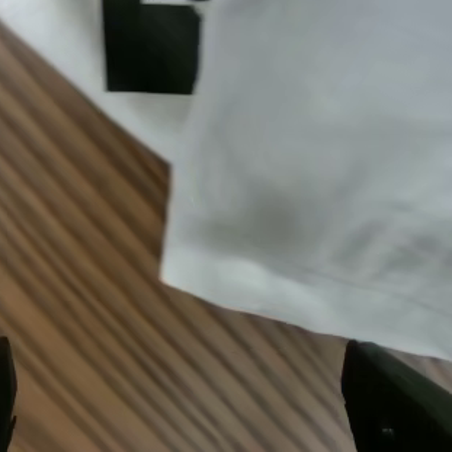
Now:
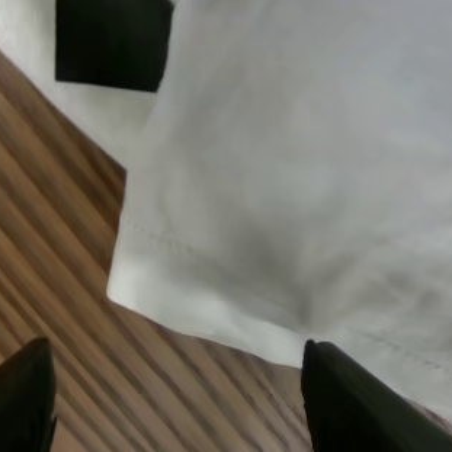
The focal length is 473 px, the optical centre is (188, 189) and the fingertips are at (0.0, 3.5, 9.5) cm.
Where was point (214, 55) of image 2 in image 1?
[240, 57]
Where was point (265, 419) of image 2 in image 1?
[313, 389]
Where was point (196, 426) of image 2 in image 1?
[251, 401]
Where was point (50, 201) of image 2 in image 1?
[104, 198]
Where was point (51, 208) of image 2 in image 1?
[106, 204]
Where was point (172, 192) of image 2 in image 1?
[211, 180]
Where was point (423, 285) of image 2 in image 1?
[447, 246]
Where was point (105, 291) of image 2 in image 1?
[158, 276]
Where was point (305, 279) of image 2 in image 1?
[337, 249]
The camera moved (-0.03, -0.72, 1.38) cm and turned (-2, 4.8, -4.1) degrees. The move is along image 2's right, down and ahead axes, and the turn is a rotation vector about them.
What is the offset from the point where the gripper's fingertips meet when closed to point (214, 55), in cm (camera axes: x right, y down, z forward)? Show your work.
Same point in image 1: (240, 57)
Lens distortion: small, but there's too little parallax to triangulate reliably
Depth by eye ≈ 10.1 cm
Right of the camera = (x - centre x) × depth / focal length = (214 - 188) × 10.1 / 473 = 0.6 cm
Down from the camera = (y - centre y) × depth / focal length = (55 - 189) × 10.1 / 473 = -2.9 cm
From the fingertips = (right, down, depth) - fingertips = (0.6, -2.9, 10.1) - (0.0, 3.5, 9.5) = (0.6, -6.4, 0.6) cm
Would closing now pinch that exact spot? no
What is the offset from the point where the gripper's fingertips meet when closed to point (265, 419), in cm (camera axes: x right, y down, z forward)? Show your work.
Same point in image 1: (313, 389)
Lens distortion: small
Without the rotation = (313, 389) rotated by (2, -4.8, 4.1) degrees = (257, 373)
Parallax in y = 373 - 419 = -46 px
Pixels from centre = 373 - 189 = 184 px
Depth = (focal length × move down - pixels from centre × move ahead) / parallax = (473 × (-0.72) - 184 × 1.38) / (-46) = (-340.56 - 253.92) / (-46) = -594.48 / (-46) = 12.9 cm
Right of the camera = (x - centre x) × depth / focal length = (265 - 188) × 12.9 / 473 = 2.1 cm
Down from the camera = (y - centre y) × depth / focal length = (419 - 189) × 12.9 / 473 = 6.3 cm
From the fingertips = (right, down, depth) - fingertips = (2.1, 6.3, 12.9) - (0.0, 3.5, 9.5) = (2.1, 2.8, 3.4) cm
Would closing now pinch that exact spot? no
